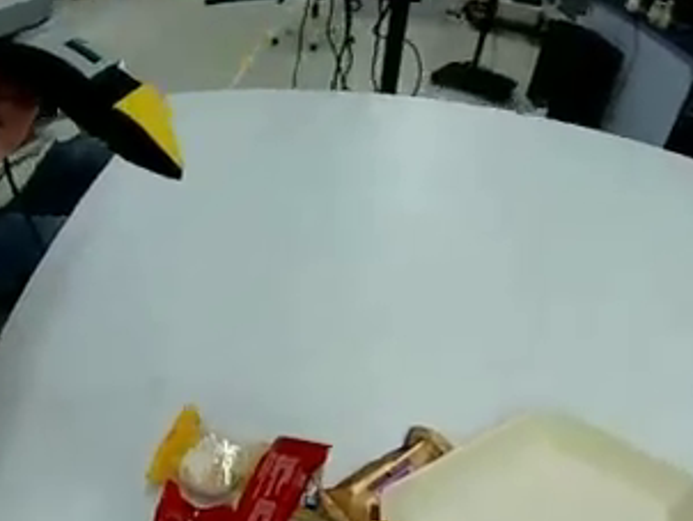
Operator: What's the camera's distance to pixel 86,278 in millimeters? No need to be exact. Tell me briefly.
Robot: The depth is 374 mm.
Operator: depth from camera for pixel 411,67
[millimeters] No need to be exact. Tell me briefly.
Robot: Approximately 2920 mm.
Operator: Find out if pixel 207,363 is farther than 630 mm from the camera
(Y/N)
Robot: N
